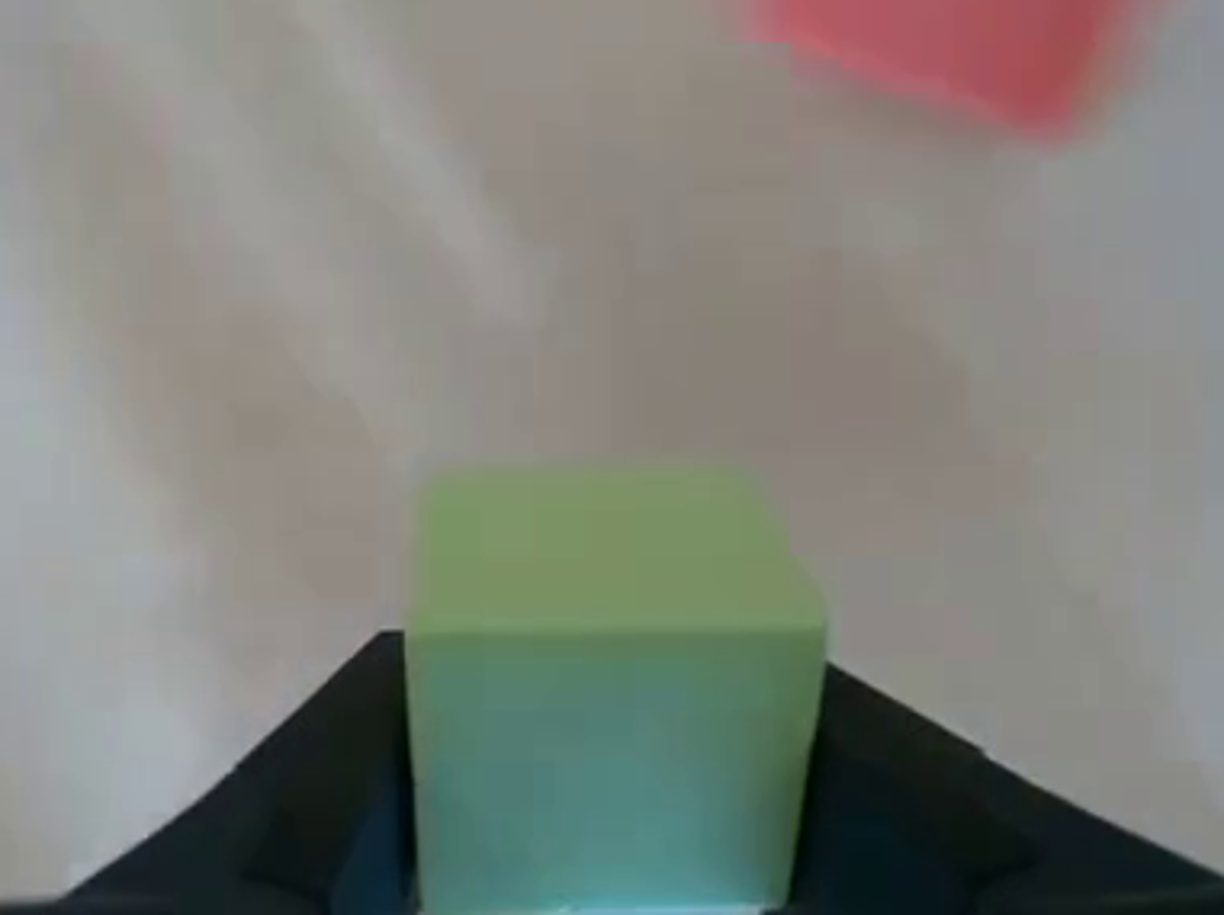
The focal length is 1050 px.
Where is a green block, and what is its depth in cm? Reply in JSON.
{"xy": [615, 640], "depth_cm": 8.2}
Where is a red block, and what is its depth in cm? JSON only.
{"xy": [978, 20], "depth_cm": 14.2}
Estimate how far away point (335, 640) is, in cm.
21.6
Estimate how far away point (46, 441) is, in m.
0.231
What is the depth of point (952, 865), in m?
0.062
